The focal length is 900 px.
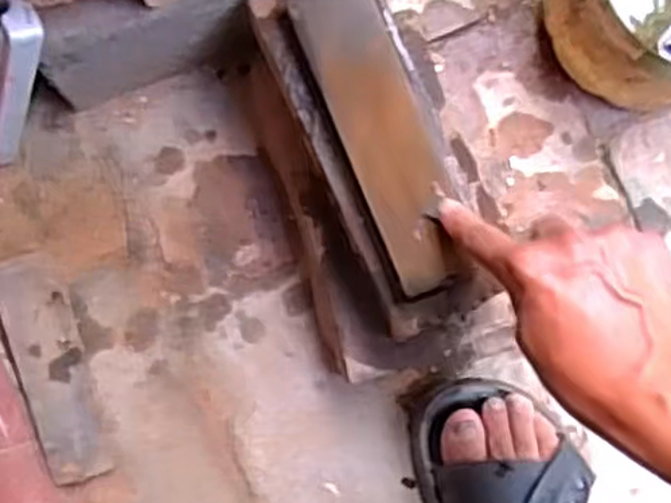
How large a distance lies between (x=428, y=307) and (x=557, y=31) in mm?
240

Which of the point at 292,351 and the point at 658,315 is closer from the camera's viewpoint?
the point at 658,315

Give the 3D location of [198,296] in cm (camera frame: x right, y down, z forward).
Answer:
(-10.1, 3.4, 66.1)

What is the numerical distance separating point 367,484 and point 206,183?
254 millimetres

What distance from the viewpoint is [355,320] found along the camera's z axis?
0.614 metres

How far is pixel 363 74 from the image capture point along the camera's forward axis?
1.827 ft

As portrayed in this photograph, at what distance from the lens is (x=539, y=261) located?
454 millimetres

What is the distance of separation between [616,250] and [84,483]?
0.404 meters

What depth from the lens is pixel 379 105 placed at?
558 mm

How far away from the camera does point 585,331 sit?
43.9 centimetres

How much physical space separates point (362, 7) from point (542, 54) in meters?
0.200

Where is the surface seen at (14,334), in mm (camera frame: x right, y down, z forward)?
(-228, 59, 633)

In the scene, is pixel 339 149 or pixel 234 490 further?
pixel 234 490

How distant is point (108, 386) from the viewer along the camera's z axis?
64.8cm

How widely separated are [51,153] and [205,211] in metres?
0.120

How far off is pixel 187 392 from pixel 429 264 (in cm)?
21.1

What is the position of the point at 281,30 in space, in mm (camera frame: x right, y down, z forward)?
(-34, -139, 574)

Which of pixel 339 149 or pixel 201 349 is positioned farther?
pixel 201 349

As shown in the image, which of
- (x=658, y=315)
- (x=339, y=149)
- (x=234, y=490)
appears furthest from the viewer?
(x=234, y=490)

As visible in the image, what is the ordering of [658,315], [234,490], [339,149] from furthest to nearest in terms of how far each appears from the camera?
[234,490], [339,149], [658,315]

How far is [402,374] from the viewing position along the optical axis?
665 millimetres

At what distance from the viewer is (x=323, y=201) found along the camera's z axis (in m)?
0.615

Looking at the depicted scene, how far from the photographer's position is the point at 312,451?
66.2cm
